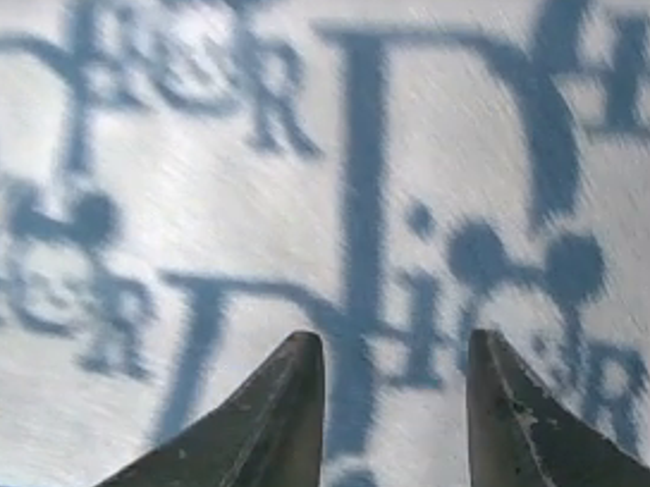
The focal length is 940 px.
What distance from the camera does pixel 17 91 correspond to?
234 millimetres

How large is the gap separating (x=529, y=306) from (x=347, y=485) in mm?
52

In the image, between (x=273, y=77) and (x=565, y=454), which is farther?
(x=273, y=77)

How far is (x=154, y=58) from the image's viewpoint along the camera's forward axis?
0.701ft

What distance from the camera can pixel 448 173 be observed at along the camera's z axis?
188 millimetres

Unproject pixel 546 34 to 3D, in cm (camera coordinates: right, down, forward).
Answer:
(4.4, -4.1, 18.1)

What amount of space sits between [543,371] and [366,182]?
5.3cm

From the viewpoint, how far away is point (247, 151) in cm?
20.6

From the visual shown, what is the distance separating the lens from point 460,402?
18.8cm

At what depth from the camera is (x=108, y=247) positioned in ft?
0.728

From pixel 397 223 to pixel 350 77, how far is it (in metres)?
0.032

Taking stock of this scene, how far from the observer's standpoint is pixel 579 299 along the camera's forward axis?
179 millimetres

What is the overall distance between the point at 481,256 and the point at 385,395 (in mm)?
35

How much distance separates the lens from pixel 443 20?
189mm

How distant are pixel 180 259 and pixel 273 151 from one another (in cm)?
3.3

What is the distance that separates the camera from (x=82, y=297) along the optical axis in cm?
22.5

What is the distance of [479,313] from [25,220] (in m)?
0.114

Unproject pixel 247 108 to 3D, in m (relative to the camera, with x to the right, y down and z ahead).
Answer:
(-0.016, -0.029, 0.205)

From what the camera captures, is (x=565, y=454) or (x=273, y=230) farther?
(x=273, y=230)

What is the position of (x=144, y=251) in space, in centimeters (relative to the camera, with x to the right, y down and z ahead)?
(-4.0, 0.2, 21.8)

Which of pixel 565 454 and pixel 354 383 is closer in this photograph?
pixel 565 454
